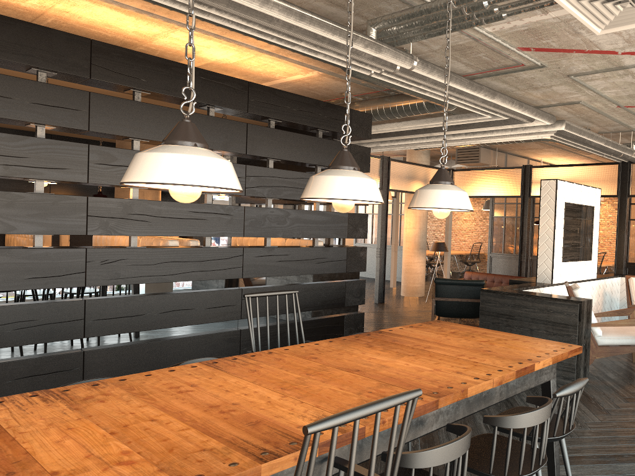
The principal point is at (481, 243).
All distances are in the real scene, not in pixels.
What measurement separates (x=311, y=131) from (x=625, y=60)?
3351mm

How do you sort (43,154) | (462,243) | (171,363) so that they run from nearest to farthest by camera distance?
(43,154) < (171,363) < (462,243)

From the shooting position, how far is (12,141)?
3.48 m

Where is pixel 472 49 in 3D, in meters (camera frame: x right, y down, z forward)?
(-0.08, -1.77, 4.71)

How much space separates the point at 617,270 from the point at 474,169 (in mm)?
3711

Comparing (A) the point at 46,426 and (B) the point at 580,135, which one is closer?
(A) the point at 46,426

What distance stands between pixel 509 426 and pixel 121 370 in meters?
3.58

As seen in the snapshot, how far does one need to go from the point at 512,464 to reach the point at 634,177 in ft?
24.2

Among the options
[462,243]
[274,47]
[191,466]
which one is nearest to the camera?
[191,466]

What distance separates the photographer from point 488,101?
518 cm

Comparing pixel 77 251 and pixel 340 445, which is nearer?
pixel 340 445

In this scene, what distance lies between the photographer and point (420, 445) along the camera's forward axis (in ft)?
11.3

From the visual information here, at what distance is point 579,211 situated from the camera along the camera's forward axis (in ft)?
22.5

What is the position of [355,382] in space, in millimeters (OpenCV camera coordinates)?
(-530, 590, 2189)

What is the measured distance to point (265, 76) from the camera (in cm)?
588

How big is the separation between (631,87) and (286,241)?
4.36 metres

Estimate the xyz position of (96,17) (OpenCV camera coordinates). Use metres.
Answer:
(-3.22, -1.89, 4.31)

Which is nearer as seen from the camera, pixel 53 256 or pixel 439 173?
pixel 439 173

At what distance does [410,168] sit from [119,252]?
21.5 ft

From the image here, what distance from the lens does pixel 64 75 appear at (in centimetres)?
375

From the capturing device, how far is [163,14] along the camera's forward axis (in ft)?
13.8

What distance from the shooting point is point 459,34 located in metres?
4.36

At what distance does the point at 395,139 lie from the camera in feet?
25.6
